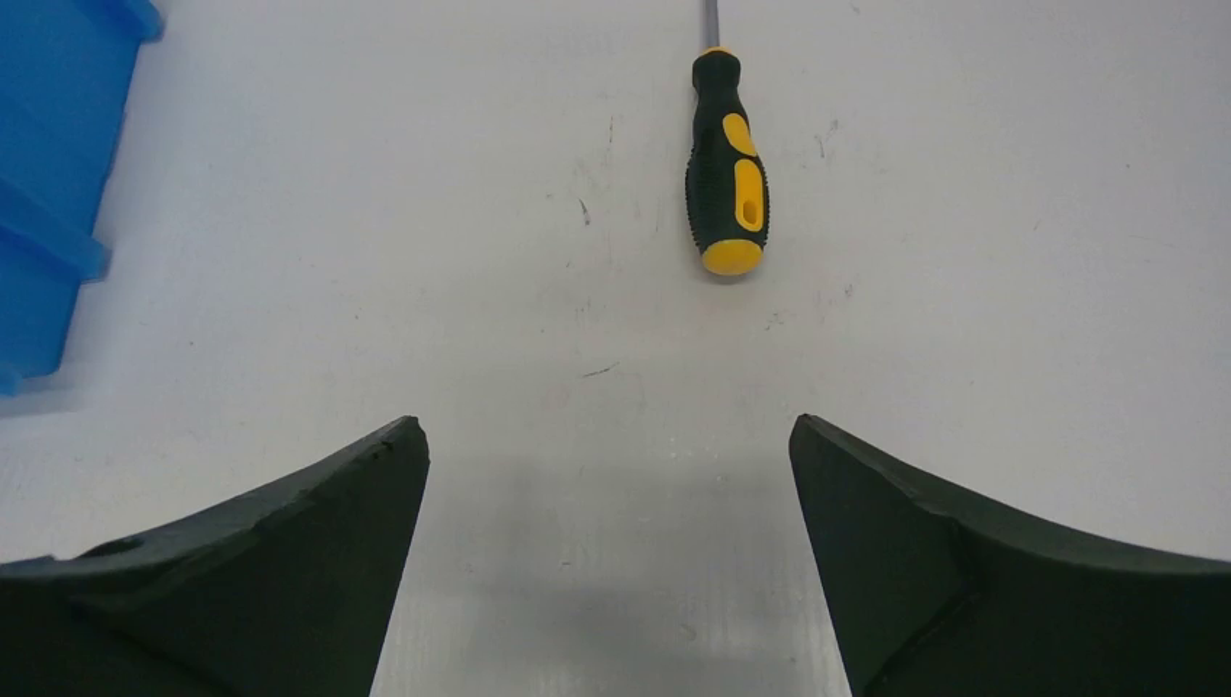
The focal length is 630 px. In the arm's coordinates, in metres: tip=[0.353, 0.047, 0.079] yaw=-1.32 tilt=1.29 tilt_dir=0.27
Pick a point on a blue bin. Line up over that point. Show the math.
Blue bin: at (70, 39)
Where the gripper would land: (628, 485)
Error right in the picture ≈ -0.230 m
Error up in the picture ≈ 0.182 m
Picture right, in the arm's axes = (cos(yaw), sin(yaw)) = (cos(-1.32), sin(-1.32)) = (0.248, -0.969)
Picture up, in the arm's axes = (-sin(yaw), cos(yaw)) = (0.969, 0.248)
Move = error right · picture right + error up · picture up = -0.230 · (0.248, -0.969) + 0.182 · (0.969, 0.248) = (0.119, 0.268) m
Goal = tip + move = (0.353, 0.047) + (0.119, 0.268) = (0.472, 0.315) m
Length of the move = √(0.119² + 0.268²) = 0.293 m
Lined up before the move (within 0.02 m)? 0.293 ≥ 0.02, so no
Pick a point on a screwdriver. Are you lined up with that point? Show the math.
Screwdriver: at (725, 177)
Where the gripper would land: (628, 485)
Error right in the picture ≈ 0.037 m
Error up in the picture ≈ 0.101 m
Picture right, in the arm's axes = (cos(yaw), sin(yaw)) = (cos(-1.32), sin(-1.32)) = (0.248, -0.969)
Picture up, in the arm's axes = (-sin(yaw), cos(yaw)) = (0.969, 0.248)
Move = error right · picture right + error up · picture up = 0.037 · (0.248, -0.969) + 0.101 · (0.969, 0.248) = (0.107, -0.011) m
Goal = tip + move = (0.353, 0.047) + (0.107, -0.011) = (0.460, 0.036) m
Length of the move = √(0.107² + (-0.011)²) = 0.108 m
Lined up (within 0.02 m)? 0.108 ≥ 0.02, so no
